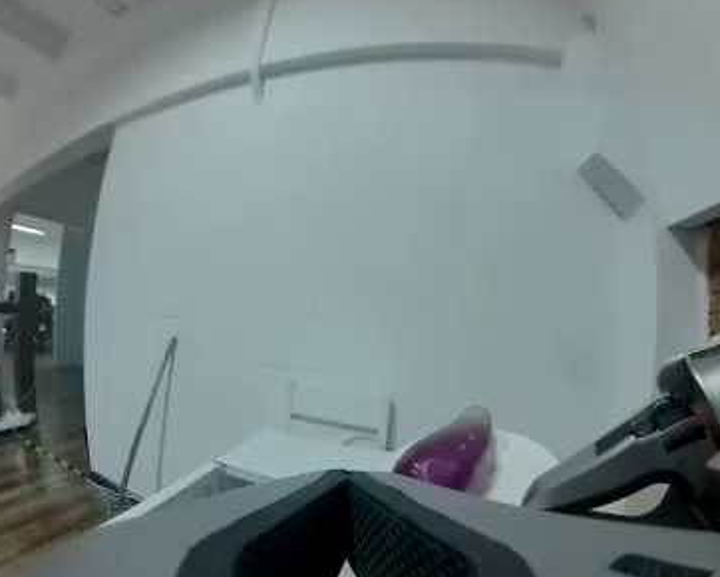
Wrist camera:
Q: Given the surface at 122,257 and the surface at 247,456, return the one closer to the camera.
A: the surface at 247,456
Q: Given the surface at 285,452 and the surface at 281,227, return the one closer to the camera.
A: the surface at 285,452
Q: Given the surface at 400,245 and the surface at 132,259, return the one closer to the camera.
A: the surface at 400,245
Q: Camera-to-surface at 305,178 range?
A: 105.5cm
